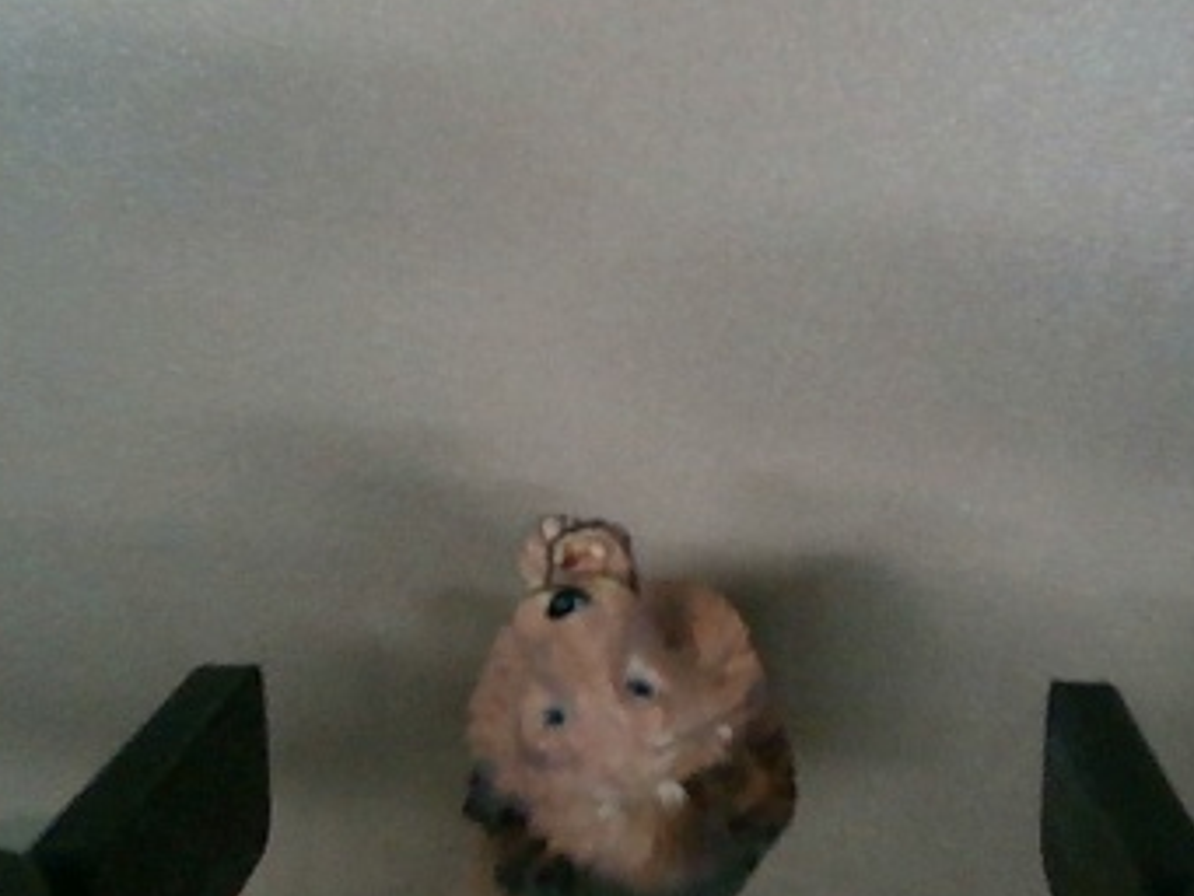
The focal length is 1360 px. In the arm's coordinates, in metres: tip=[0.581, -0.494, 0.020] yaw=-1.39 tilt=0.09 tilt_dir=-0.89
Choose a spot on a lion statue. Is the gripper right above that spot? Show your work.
Lion statue: at (621, 743)
Spot straight below the gripper: (657, 762)
Offset right in the image: about -0.003 m
Offset up in the image: about 0.023 m
Image right, in the arm's axes = (cos(yaw), sin(yaw)) = (cos(-1.39), sin(-1.39)) = (0.180, -0.984)
Image up, in the arm's axes = (-sin(yaw), cos(yaw)) = (0.984, 0.180)
Move = offset right * image right + offset up * image up = -0.003 * (0.180, -0.984) + 0.023 * (0.984, 0.180) = (0.022, 0.007) m
New position = tip + move = (0.581, -0.494) + (0.022, 0.007) = (0.603, -0.487) m
Distance to move = sqrt(0.022^2 + 0.007^2) = 0.023 m
Lined up (within 0.02 m)? 0.023 >= 0.02, so no
